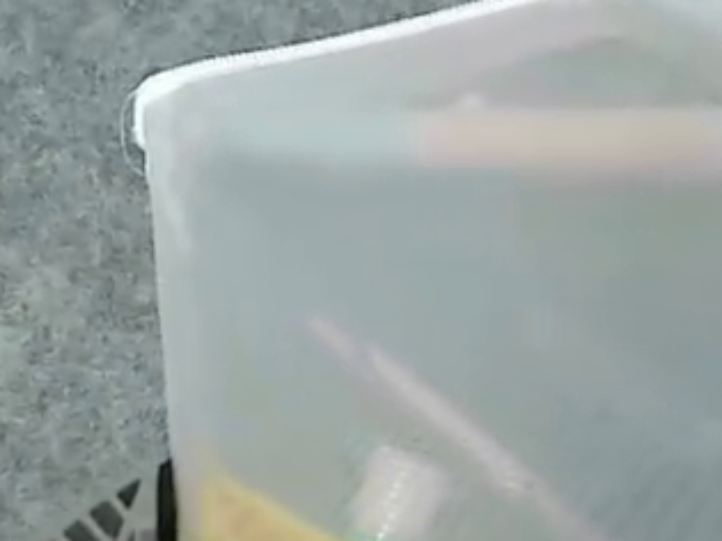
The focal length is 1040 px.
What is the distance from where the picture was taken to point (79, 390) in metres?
0.251

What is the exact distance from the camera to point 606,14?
22.2 cm

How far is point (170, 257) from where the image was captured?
0.676ft

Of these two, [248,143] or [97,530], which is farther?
[248,143]

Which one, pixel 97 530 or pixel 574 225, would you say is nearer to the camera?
pixel 97 530

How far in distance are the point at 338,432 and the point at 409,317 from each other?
0.089 ft

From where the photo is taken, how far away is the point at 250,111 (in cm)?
20.7

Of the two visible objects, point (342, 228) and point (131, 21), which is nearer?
point (342, 228)

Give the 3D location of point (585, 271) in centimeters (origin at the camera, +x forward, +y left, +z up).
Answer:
(20.8, -4.3, 0.0)

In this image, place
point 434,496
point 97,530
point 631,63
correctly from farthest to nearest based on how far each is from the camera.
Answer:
point 631,63 > point 434,496 > point 97,530

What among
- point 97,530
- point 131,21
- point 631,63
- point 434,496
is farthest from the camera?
point 131,21

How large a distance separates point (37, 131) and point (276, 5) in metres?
0.064

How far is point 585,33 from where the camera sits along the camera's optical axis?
0.213 m

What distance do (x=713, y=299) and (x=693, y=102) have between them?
1.51 inches

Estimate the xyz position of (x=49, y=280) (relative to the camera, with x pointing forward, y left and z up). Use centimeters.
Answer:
(24.7, 7.5, -0.2)

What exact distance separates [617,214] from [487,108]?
32 millimetres

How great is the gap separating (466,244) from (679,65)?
0.174 ft

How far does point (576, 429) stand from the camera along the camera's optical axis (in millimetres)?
200

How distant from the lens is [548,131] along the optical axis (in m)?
0.211

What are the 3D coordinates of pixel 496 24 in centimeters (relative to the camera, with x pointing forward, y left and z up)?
(22.6, -2.8, 5.1)

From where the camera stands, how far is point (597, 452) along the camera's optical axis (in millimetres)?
198

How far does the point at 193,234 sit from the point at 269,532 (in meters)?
0.114

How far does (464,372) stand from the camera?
203mm
